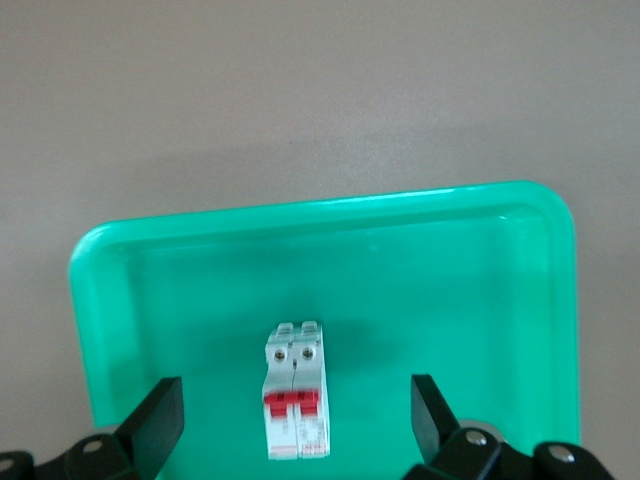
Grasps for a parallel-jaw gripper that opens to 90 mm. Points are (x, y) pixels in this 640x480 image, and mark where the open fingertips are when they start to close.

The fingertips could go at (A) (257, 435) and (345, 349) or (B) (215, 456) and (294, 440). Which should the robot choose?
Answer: A

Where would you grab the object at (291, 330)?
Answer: [[254, 389], [343, 383]]

